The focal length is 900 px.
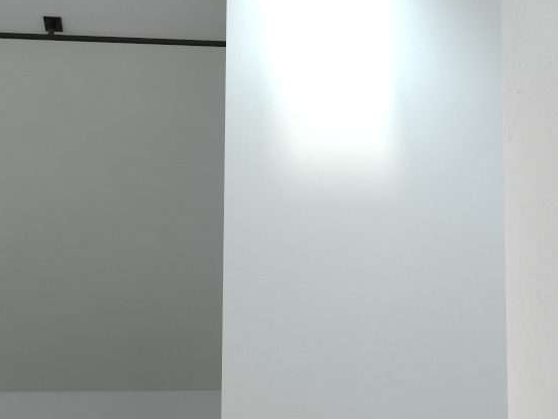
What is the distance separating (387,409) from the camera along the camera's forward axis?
4735mm

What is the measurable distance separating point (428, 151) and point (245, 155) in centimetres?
100

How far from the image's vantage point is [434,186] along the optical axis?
4913 millimetres

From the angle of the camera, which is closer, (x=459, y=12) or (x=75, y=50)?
(x=459, y=12)

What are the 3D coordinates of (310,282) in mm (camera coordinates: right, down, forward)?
(167, 392, 4805)

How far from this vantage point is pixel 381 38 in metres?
5.01

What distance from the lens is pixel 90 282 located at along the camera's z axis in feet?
27.4

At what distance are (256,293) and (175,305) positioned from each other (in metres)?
3.96

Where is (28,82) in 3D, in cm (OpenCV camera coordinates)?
(-181, -92, 672)

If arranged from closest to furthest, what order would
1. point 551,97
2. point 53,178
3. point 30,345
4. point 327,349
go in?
1. point 551,97
2. point 327,349
3. point 53,178
4. point 30,345

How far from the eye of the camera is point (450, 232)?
4.88m

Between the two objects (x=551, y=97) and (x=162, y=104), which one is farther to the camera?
(x=162, y=104)

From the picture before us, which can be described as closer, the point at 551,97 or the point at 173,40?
the point at 551,97

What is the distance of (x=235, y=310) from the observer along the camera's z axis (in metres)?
4.76

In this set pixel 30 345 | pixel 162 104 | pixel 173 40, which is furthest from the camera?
pixel 30 345

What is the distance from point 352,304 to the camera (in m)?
4.80

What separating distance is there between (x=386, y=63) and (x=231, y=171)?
1.05 metres

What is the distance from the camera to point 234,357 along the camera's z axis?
15.5 feet

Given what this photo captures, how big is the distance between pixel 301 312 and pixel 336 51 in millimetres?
1440

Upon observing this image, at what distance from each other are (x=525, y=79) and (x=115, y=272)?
22.0 feet

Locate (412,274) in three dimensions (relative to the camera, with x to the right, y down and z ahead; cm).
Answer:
(72, 35, 484)

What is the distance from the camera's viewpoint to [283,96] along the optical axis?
16.2ft

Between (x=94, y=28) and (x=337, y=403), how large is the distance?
3231mm
